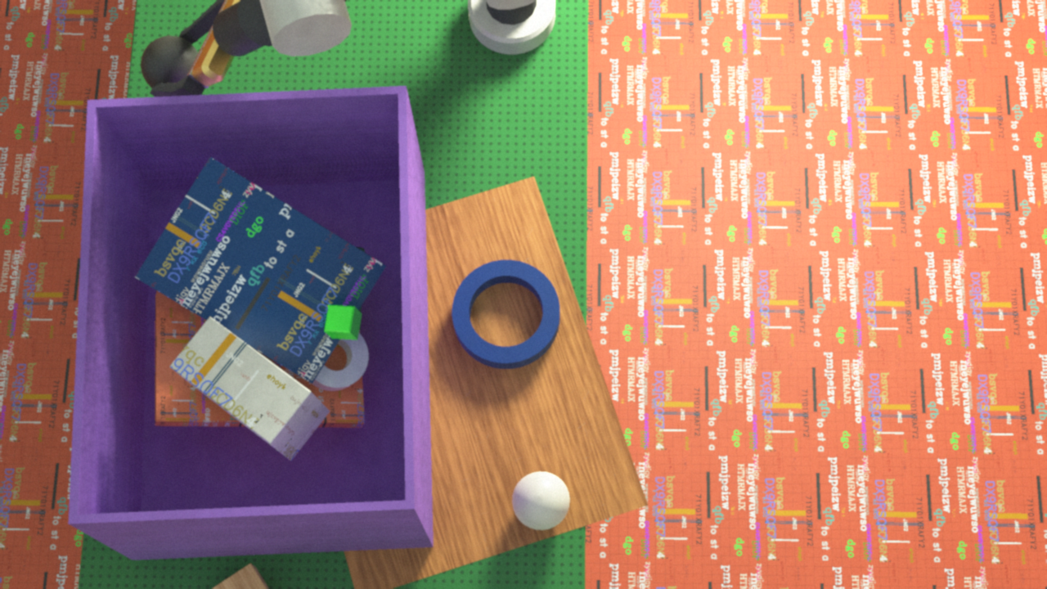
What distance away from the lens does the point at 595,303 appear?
2.386 meters

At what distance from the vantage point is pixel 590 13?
2529 millimetres

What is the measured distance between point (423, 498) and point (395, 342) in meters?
0.220

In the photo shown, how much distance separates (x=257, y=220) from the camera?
4.959 feet

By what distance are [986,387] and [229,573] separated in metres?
1.225

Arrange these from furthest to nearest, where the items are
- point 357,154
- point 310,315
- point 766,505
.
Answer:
1. point 766,505
2. point 357,154
3. point 310,315

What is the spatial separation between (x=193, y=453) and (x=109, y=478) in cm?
14.0

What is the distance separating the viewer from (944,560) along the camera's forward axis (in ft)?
7.421

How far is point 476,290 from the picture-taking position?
5.429ft

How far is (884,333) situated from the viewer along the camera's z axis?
2.363 meters

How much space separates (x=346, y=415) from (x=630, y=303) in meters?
0.892

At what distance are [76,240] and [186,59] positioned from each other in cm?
88.3

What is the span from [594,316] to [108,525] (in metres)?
1.094

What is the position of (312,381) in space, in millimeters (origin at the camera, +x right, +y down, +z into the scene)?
(-201, 83, 1534)

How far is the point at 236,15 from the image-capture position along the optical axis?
1.487 meters

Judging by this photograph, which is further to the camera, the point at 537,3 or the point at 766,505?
the point at 766,505

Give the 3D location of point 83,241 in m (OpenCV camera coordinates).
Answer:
(-0.402, -0.048, 1.468)

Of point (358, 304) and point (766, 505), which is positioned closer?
point (358, 304)

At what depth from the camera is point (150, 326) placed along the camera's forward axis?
1670 millimetres

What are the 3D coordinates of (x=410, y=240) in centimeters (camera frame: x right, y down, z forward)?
(-10.4, -5.0, 147.4)

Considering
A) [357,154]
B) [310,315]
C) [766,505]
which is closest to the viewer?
[310,315]

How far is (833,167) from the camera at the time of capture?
244.3 cm

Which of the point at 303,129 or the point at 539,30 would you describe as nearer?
the point at 303,129
